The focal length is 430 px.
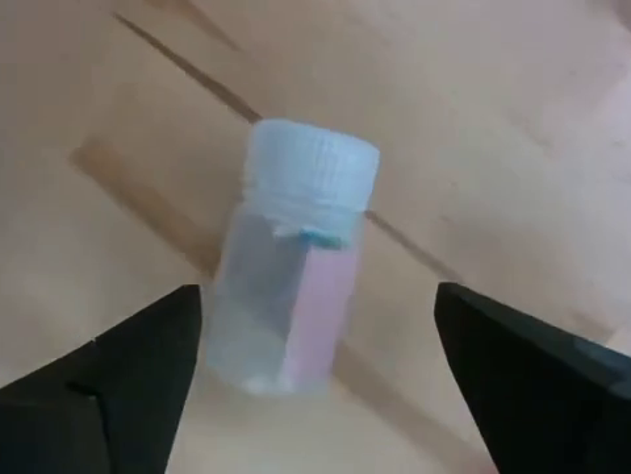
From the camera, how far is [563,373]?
69 mm

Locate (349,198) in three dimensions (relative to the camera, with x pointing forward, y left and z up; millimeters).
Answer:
(109, -8, 10)

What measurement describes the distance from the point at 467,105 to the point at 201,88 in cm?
7.4

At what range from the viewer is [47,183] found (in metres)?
0.127

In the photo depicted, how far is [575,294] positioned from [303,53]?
0.099 meters

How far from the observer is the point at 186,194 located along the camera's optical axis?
12.4cm

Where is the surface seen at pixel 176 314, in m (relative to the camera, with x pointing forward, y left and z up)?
(0.084, 0.028, -0.015)

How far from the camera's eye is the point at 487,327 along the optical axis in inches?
3.47

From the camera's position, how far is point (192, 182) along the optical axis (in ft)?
0.405

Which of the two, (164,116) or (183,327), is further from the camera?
(164,116)

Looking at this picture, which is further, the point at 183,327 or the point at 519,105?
the point at 519,105

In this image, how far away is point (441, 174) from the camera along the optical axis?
4.68 inches

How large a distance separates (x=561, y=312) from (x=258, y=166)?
0.091 metres

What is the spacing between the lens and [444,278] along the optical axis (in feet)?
0.398

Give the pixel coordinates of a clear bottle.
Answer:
(289, 263)

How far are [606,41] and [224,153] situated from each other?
105mm

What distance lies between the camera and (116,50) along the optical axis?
12.2 centimetres
